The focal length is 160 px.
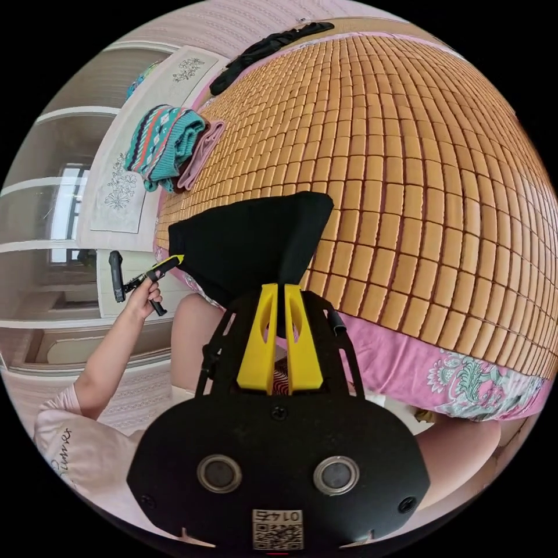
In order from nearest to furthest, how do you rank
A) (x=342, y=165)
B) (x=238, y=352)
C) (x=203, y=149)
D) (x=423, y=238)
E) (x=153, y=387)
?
1. (x=238, y=352)
2. (x=423, y=238)
3. (x=342, y=165)
4. (x=203, y=149)
5. (x=153, y=387)

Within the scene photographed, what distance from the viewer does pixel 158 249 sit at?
74.5 cm

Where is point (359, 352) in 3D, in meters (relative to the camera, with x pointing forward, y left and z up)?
(0.175, -0.097, -0.081)

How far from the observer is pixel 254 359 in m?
0.067

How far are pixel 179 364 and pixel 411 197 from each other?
20.64 inches

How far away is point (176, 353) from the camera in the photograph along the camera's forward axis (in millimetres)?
342

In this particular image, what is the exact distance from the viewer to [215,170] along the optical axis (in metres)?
0.362

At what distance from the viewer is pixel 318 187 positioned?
197mm

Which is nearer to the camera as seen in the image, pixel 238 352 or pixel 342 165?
pixel 238 352

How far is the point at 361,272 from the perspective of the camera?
173 millimetres

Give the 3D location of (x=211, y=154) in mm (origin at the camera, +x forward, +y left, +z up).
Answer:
(387, 216, 410)

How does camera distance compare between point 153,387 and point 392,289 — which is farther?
point 153,387

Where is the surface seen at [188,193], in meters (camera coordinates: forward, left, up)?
(0.464, 0.322, 0.320)

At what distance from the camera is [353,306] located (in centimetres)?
17.8

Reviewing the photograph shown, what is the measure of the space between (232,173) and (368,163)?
0.938 ft

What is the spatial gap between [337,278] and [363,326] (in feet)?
0.216

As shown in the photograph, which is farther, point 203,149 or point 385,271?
point 203,149

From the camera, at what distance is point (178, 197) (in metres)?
0.537

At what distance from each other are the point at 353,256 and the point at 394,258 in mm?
48

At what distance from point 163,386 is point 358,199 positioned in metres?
1.580

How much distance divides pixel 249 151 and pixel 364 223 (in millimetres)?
299

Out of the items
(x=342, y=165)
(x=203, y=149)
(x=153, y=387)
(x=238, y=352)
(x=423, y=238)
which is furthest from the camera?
(x=153, y=387)

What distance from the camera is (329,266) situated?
0.642ft
